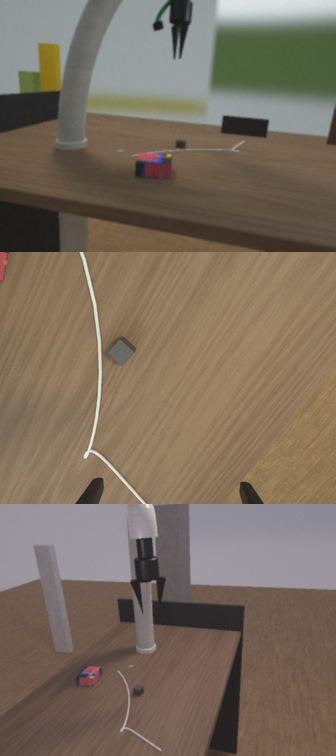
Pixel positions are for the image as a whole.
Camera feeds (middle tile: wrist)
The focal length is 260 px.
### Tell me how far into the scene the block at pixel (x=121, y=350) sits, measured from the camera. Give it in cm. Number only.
34.7

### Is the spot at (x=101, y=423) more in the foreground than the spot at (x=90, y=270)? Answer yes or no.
No

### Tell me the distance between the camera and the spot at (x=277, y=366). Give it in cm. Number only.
37.9

